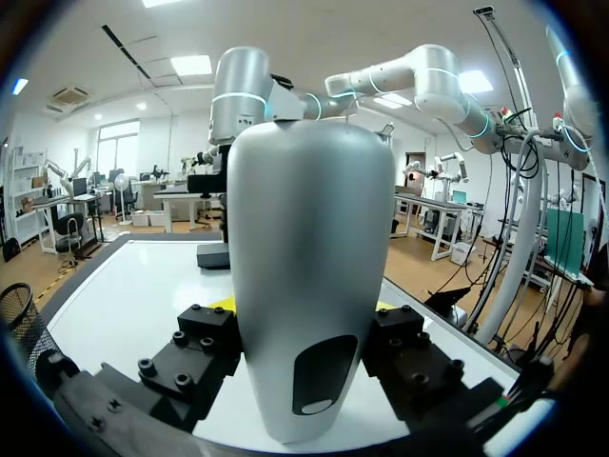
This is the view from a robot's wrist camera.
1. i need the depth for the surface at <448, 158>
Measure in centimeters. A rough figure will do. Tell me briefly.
Looks like 242 centimeters.
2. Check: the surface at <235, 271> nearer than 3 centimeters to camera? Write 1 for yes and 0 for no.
0
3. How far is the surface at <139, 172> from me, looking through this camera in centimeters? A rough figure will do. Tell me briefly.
About 372 centimeters.
